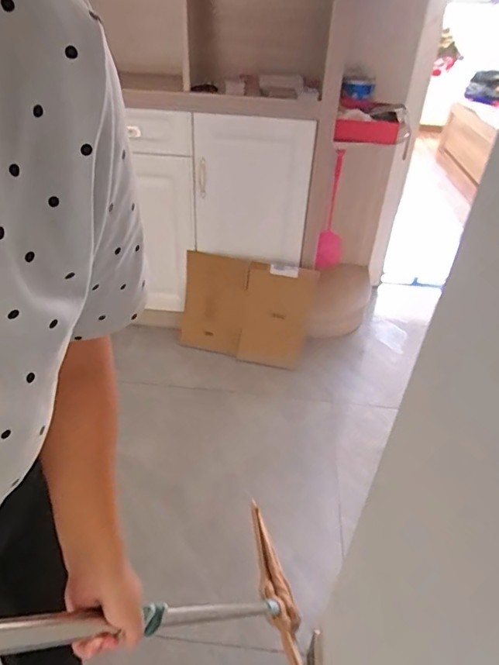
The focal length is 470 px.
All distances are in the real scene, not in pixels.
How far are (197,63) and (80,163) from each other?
148.7 cm

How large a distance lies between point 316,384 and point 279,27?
4.058ft

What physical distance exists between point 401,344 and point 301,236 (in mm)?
766

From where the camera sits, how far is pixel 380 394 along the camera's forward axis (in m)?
1.764

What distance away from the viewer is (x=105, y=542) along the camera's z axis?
42.3 cm

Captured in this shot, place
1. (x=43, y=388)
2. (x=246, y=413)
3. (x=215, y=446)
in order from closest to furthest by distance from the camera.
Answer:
(x=43, y=388) < (x=215, y=446) < (x=246, y=413)

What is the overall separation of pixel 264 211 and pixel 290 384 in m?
0.672

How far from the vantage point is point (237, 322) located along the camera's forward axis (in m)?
1.928

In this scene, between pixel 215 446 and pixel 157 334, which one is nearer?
pixel 215 446

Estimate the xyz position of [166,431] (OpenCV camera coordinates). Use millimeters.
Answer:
(-276, 328, 1547)

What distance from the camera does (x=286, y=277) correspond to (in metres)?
1.817

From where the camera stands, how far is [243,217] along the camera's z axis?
1782mm

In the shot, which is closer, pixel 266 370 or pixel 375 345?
pixel 266 370

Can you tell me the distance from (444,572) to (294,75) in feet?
4.724

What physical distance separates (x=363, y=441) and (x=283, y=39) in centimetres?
136.3

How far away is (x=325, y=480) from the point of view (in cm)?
146.3

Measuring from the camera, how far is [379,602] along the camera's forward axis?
0.649m

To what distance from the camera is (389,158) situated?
1.936 m

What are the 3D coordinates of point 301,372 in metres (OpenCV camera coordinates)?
(0.212, 0.162, 1.892)

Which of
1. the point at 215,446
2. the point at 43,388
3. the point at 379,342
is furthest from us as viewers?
the point at 379,342

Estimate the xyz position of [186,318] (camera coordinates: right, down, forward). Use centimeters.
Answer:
(-26.7, -5.7, 196.9)

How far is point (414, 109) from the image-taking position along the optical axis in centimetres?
189.5

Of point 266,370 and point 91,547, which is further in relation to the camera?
point 266,370
